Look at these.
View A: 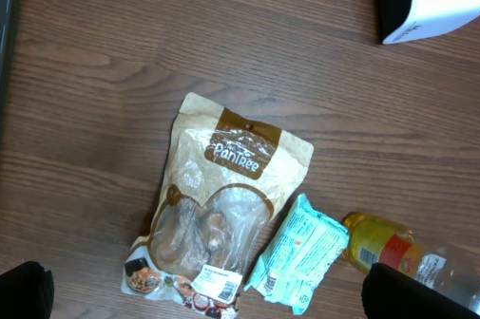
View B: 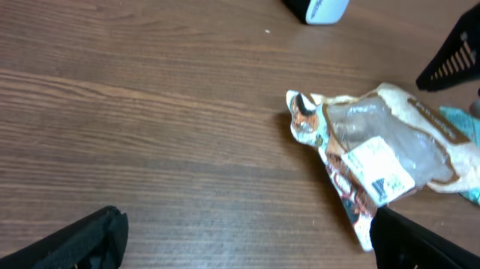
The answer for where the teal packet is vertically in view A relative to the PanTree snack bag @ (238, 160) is down.
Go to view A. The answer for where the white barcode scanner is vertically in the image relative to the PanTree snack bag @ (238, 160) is up.
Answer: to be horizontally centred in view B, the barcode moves left.
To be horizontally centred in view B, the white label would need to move left.
